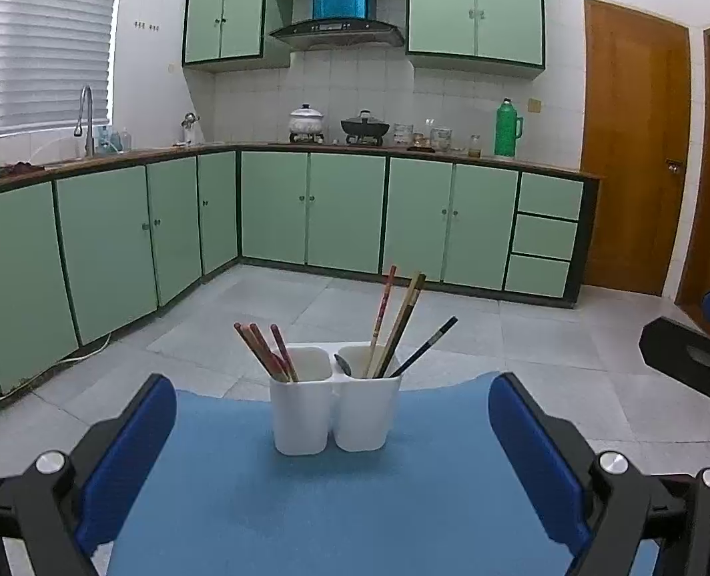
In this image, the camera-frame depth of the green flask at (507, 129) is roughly one hundred ninety-six centimetres.
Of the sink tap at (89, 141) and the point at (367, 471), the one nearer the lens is the point at (367, 471).
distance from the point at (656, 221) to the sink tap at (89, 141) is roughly three hundred fifty centimetres
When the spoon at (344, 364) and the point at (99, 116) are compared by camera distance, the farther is the point at (99, 116).
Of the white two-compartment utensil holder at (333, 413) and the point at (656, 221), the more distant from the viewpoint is the point at (656, 221).
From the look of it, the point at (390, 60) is two hundred forty centimetres from the camera.
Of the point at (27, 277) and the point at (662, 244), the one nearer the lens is the point at (27, 277).
